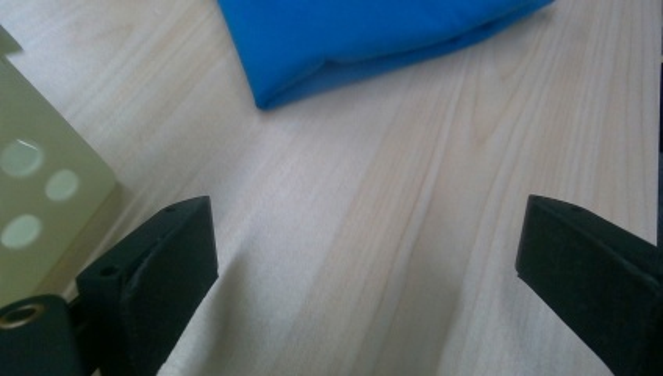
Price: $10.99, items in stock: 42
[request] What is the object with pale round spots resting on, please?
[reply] A light wood-grain surface.
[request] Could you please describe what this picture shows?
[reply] A robot gripper's two dark fingers are open above a light wood-grain surface, with a folded blue cloth at the top and part of an olive-green object with pale round spots at the left.
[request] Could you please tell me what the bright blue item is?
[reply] It looks like a folded piece of cloth.
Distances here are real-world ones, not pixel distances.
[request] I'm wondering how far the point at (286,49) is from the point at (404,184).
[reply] 6.9 centimetres
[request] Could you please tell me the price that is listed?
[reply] The listed price is $10.99.
